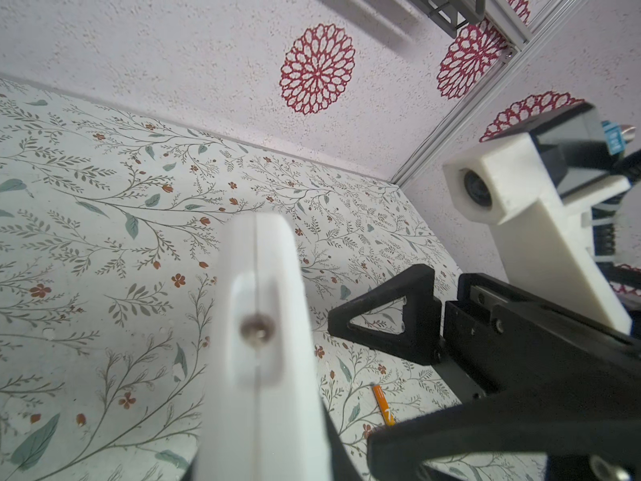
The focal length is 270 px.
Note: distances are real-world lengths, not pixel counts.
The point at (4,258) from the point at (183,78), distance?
40.4 centimetres
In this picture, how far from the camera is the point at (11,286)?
20.0 centimetres
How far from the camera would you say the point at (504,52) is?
75.1 centimetres
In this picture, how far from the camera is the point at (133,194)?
33.2 centimetres
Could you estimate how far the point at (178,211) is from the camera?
35.8 centimetres
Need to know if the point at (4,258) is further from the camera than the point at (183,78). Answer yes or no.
no
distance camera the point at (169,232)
32.9 centimetres
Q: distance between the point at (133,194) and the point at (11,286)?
16.7 centimetres
